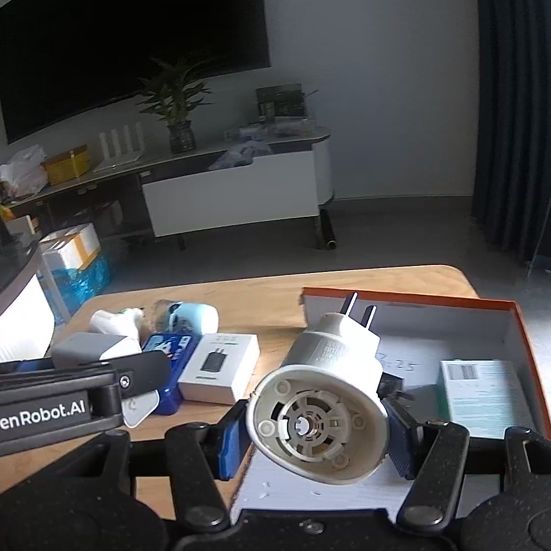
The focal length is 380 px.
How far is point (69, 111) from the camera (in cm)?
120.6
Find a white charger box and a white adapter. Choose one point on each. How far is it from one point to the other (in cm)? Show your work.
White charger box: pixel (220, 368), depth ≈ 32.9 cm
White adapter: pixel (317, 420), depth ≈ 11.9 cm
Difference across the image ≈ 8.5 cm
Depth difference = 32.9 − 11.9 = 21.0 cm
Straight-line distance = √(difference across the image² + depth difference²) = √(8.5² + 21.0²) = 22.7 cm
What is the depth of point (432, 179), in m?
1.52
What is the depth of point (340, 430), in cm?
11.8
